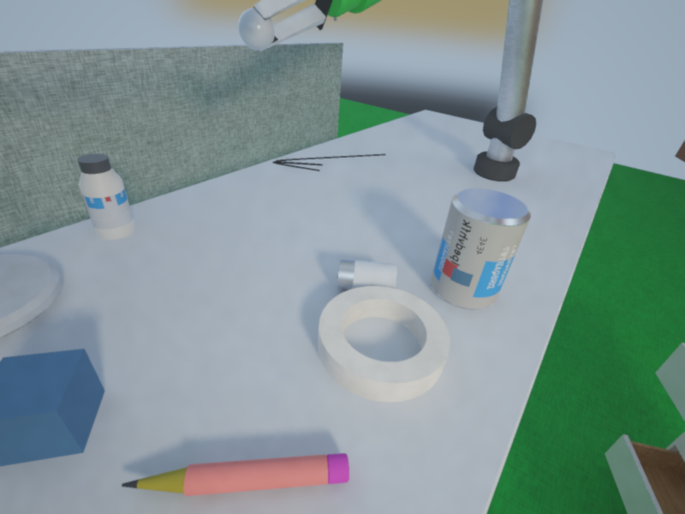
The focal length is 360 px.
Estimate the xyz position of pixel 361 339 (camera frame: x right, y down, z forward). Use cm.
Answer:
(1.8, 7.8, 34.1)

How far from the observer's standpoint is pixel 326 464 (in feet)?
0.76

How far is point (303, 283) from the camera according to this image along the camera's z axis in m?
0.40

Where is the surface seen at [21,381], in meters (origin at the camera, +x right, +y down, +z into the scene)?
(-0.201, 0.078, 0.228)

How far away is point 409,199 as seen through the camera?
60.4cm

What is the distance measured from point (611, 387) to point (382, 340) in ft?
5.10

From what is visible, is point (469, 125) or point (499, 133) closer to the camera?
point (499, 133)

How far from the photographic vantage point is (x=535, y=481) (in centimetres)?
111.5

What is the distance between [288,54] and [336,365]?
1064mm

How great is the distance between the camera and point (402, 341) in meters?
0.34

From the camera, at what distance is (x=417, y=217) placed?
1.814ft

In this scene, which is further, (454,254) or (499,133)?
(499,133)

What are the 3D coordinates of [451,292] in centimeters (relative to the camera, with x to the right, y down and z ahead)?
(11.4, 3.7, 38.0)

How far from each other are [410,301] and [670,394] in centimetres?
86.0

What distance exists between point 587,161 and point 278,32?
30.18 inches

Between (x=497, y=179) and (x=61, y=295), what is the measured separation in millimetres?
691

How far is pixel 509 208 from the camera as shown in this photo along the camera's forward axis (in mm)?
344

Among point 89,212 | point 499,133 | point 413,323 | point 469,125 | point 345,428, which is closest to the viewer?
point 345,428

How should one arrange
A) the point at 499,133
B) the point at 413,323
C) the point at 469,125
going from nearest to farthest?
the point at 413,323, the point at 499,133, the point at 469,125

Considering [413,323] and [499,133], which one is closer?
[413,323]

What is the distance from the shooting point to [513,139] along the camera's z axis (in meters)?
0.65

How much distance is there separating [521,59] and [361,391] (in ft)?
1.90

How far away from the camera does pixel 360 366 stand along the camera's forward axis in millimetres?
286
